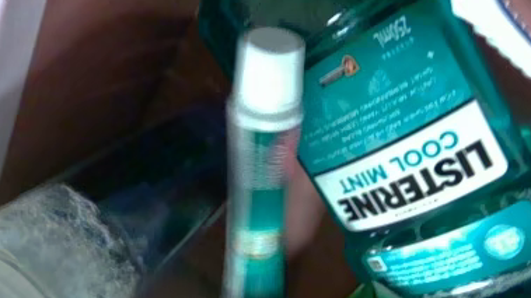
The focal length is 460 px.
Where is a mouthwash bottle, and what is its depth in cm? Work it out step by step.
Position in the image: (430, 172)
Edges: (307, 172), (481, 59)
Apparent size = √((481 - 307)² + (172 - 59)²) = 207 px
True size ≈ 6.4 cm
Distance = focal length · true size / apparent size = 460 · 6.4 / 207 = 14.2 cm
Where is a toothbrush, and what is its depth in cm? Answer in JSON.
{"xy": [477, 4], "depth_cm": 11.5}
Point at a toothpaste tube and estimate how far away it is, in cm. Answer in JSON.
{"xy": [265, 100], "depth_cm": 13.1}
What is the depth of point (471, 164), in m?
0.134
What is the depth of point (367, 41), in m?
0.127
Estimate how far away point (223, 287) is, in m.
0.237
